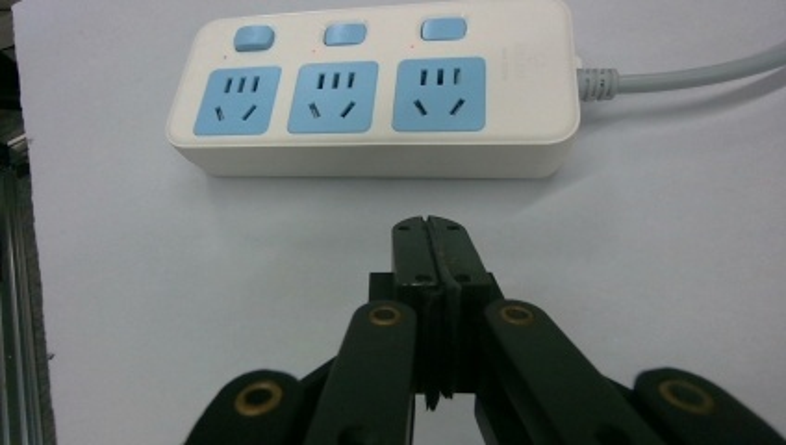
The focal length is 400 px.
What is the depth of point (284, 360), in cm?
15.7
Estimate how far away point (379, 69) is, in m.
0.162
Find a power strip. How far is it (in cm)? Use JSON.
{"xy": [380, 88], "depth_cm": 15.8}
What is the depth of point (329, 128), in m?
0.156
